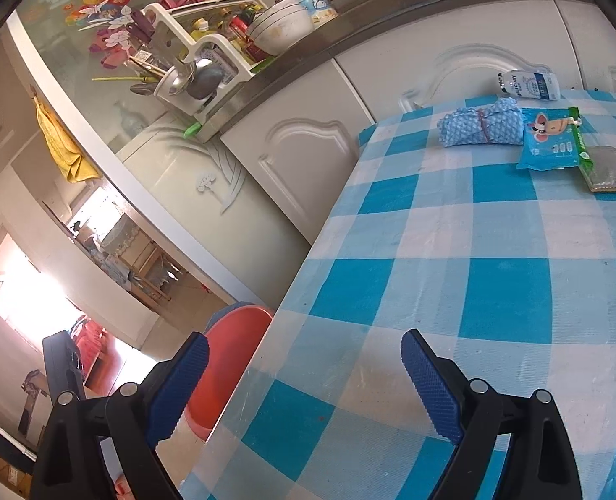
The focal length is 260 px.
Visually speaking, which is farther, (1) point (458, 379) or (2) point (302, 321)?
(2) point (302, 321)

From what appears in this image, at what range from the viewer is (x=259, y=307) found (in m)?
0.38

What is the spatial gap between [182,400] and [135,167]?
2.275 ft

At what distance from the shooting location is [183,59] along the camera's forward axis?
0.43 meters

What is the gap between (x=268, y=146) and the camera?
59.4 cm

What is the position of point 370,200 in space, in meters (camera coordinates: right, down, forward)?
(0.063, -0.051, 0.256)

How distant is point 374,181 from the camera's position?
0.28 metres

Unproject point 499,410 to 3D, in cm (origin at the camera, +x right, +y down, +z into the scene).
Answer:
(5.9, 4.8, 5.1)

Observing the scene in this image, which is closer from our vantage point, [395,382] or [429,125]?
[395,382]

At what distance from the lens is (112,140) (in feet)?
1.66

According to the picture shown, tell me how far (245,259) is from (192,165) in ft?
1.10

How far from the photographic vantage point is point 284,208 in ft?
2.53

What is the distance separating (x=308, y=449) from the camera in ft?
0.39

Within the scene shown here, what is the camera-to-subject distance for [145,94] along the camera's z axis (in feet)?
1.54

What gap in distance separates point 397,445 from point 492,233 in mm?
146

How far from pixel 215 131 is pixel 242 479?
692mm

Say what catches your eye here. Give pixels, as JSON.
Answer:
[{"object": "blue packet", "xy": [551, 144]}]
